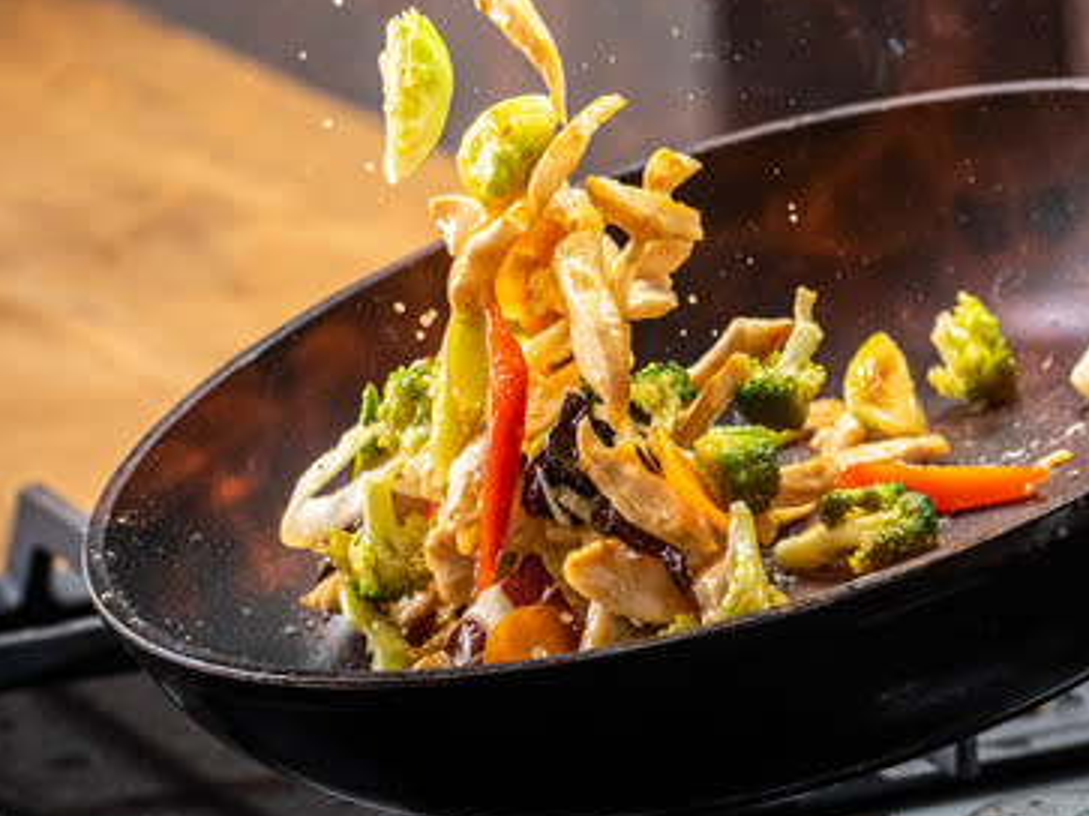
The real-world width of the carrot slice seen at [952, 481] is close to 1.0 centimetres.
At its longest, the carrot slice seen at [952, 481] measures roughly 4.4 centimetres.
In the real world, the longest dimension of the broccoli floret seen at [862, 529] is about 3.5 centimetres.
